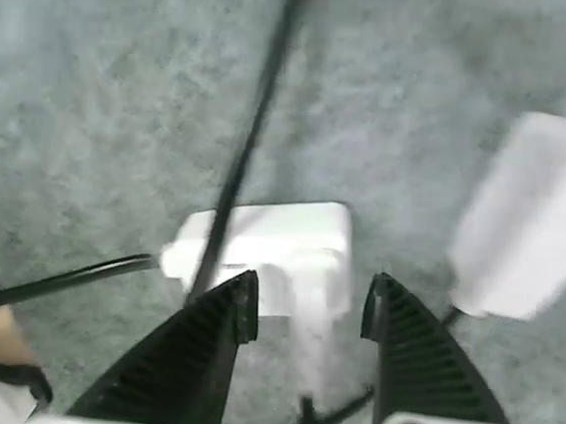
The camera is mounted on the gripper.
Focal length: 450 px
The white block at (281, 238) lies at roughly 12.2 cm from the camera.
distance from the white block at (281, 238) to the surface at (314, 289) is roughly 1.8 cm
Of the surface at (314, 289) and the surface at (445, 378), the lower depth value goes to the surface at (445, 378).
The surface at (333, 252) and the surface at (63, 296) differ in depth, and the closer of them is the surface at (333, 252).
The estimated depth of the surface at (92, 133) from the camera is 12.9 cm.
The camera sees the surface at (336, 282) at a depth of 11.6 cm.
